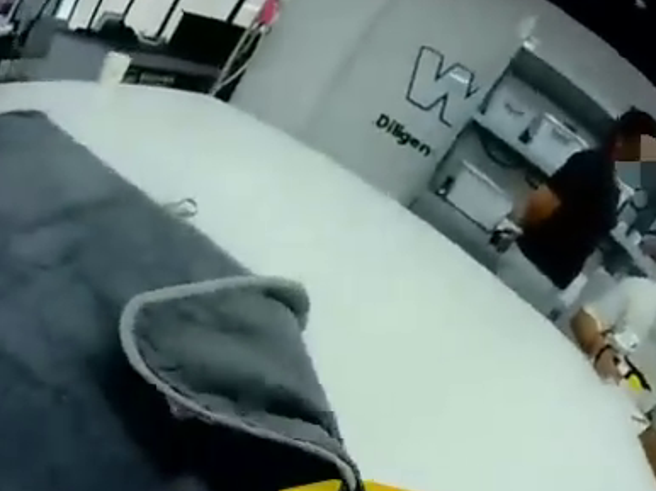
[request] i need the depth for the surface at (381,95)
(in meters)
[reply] 2.529 meters
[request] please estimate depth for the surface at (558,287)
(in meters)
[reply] 1.206 meters
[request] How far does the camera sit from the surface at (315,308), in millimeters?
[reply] 329 millimeters
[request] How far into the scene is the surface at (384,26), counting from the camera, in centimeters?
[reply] 234.8 centimeters
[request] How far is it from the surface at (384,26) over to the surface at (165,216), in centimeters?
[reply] 267.7 centimeters
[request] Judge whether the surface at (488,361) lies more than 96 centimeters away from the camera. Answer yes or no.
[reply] No
